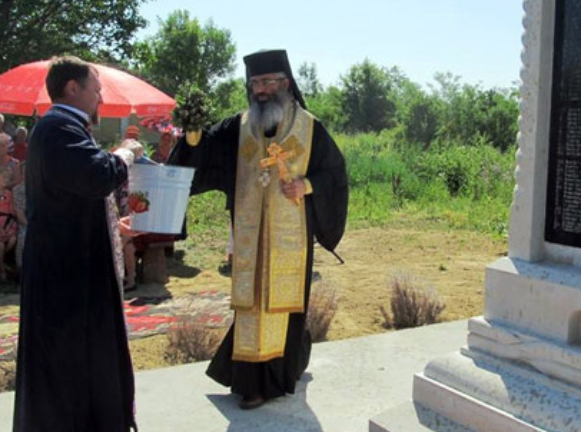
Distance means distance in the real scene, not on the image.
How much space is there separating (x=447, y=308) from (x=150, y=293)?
140 inches

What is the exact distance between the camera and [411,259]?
10.9 metres

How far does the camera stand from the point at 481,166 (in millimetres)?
18724

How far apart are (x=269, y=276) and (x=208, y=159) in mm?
854

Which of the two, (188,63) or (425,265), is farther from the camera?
(188,63)

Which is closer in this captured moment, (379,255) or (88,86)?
(88,86)

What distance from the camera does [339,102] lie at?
47.2 metres

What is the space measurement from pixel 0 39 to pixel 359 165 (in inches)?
432

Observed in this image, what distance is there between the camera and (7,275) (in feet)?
30.0

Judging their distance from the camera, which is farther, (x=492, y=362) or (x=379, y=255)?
(x=379, y=255)

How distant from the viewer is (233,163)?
14.8ft

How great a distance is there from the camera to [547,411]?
10.3ft

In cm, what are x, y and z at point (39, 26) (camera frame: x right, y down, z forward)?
(-740, -561, 2115)

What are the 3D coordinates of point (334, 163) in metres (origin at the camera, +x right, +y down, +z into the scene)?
(0.28, -0.33, 4.43)

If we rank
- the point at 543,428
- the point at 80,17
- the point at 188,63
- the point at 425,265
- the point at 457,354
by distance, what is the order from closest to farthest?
the point at 543,428 < the point at 457,354 < the point at 425,265 < the point at 80,17 < the point at 188,63

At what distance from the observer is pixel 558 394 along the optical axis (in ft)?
10.6

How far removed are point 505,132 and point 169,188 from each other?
25.5 metres

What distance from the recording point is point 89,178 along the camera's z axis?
3169 mm

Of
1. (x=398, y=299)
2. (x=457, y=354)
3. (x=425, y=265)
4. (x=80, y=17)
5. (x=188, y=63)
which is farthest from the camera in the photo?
(x=188, y=63)

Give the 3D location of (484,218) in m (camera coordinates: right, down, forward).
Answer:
(4.04, 0.05, 14.38)

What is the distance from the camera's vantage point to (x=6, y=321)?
24.0 feet

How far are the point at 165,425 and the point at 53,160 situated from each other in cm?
180

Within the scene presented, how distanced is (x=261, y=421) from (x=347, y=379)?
82 centimetres
